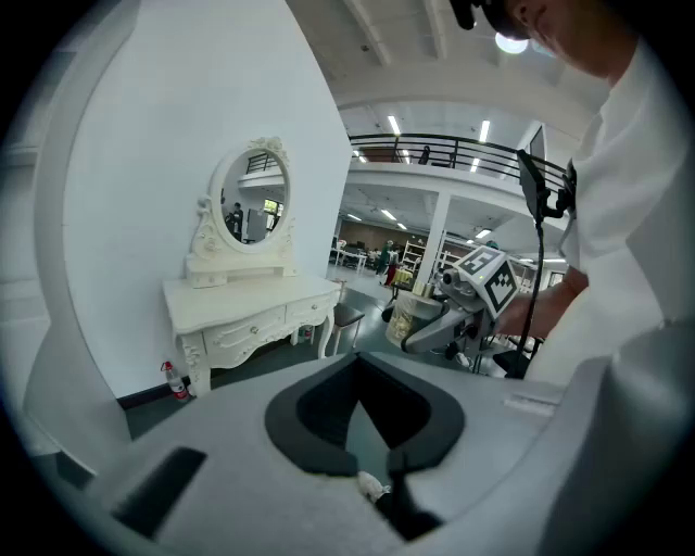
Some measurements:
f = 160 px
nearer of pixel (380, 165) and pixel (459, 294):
Pixel (459, 294)
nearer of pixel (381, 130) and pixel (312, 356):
Pixel (312, 356)
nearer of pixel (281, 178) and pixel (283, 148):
Pixel (283, 148)
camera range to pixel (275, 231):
1059 mm
